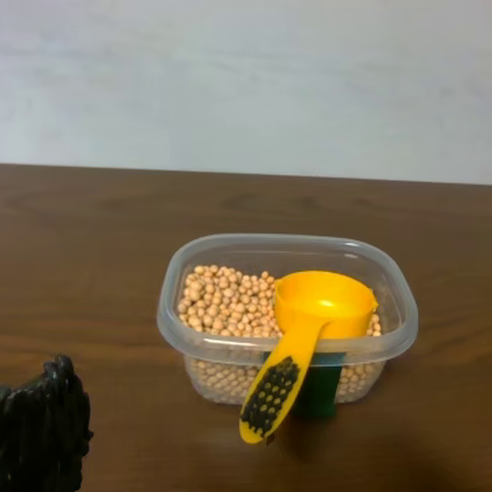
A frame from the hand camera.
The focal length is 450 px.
- distance gripper fingertips→the yellow scoop at pixel (323, 301), in cm?
- That's about 20.9 cm.
